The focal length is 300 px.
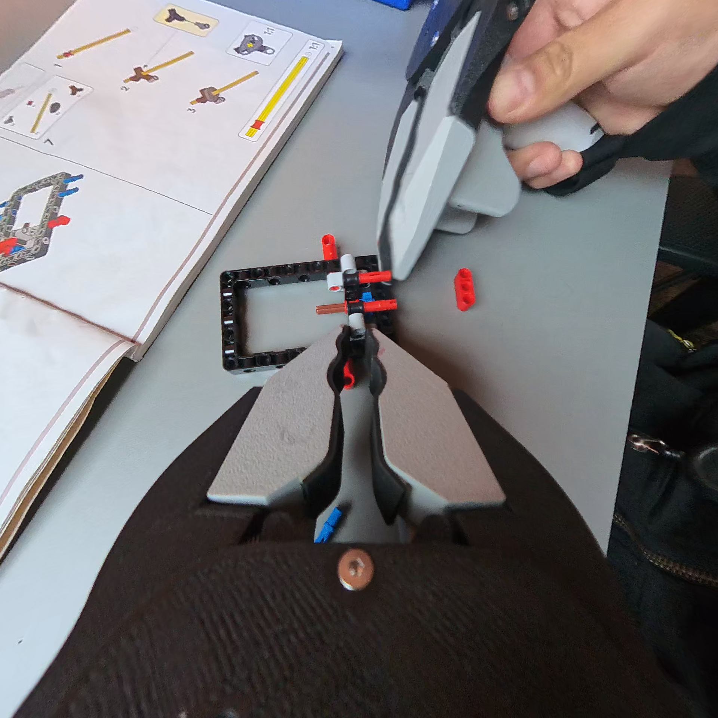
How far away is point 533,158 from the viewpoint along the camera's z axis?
0.162m

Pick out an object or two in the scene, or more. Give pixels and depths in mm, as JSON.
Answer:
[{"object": "open instruction booklet", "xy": [136, 155], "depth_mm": 188}, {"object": "loose red three-hole beam", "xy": [465, 289], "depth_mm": 172}, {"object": "grey table", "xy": [524, 349], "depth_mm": 167}]

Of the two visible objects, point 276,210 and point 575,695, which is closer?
point 575,695

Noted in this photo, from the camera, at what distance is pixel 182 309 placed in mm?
166

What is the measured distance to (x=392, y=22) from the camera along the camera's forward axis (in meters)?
0.247

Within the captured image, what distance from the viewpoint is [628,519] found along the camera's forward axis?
177 mm

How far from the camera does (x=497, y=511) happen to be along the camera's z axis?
6.2 centimetres

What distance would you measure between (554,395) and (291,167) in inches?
8.36

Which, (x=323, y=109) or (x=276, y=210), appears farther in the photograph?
(x=323, y=109)

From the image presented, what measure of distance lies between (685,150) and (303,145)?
0.222 metres

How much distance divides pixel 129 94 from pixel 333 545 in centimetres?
30.0

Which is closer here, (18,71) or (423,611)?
(423,611)

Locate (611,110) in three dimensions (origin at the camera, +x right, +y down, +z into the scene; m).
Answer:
(0.127, -0.125, 0.152)

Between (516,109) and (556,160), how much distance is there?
5.0 centimetres

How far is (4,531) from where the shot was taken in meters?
0.124

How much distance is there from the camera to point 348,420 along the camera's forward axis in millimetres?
151

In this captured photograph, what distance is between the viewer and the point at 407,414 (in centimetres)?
8.5

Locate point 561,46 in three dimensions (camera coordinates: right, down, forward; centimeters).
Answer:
(7.9, -12.3, 11.8)
